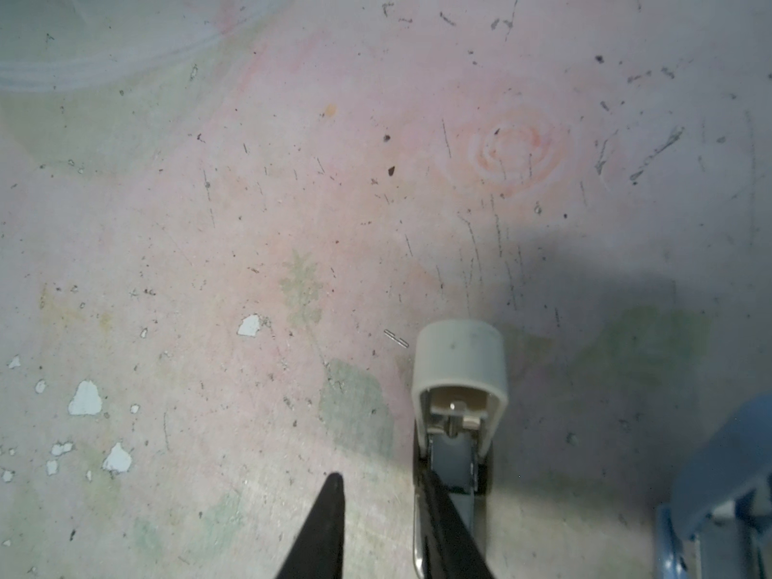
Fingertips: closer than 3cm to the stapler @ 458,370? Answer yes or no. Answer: No
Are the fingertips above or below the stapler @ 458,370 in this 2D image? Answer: Below
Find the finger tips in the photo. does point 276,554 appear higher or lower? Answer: Lower
